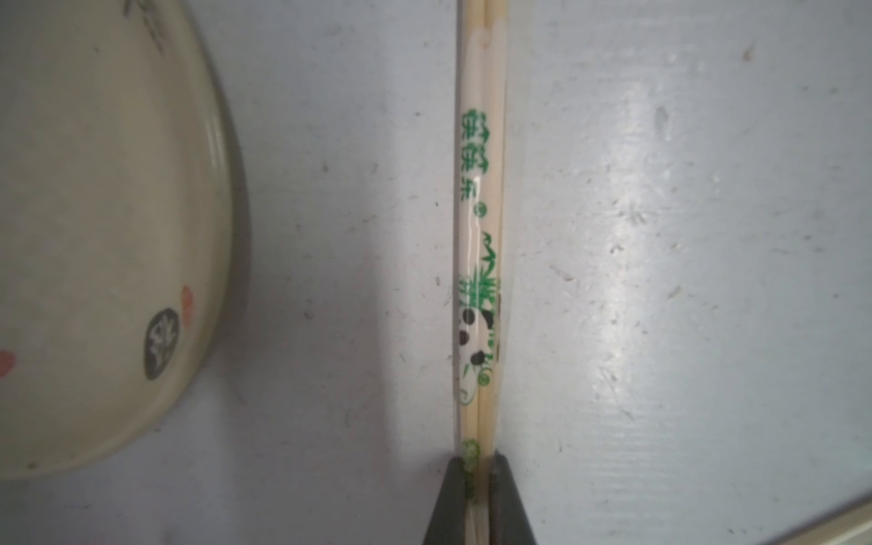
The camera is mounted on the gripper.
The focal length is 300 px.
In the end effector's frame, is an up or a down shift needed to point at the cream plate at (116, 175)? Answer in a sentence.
To aim directly at the cream plate at (116, 175), the end effector must shift, in its own frame, up.

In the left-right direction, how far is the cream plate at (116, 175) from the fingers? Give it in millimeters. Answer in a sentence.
The TCP must translate sideways to align with the cream plate at (116, 175), by 90 millimeters to the left.

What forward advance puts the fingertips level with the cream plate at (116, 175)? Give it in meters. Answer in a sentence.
Moving straight along its axis, the tool tip reaches the level of the cream plate at (116, 175) after 0.022 meters.

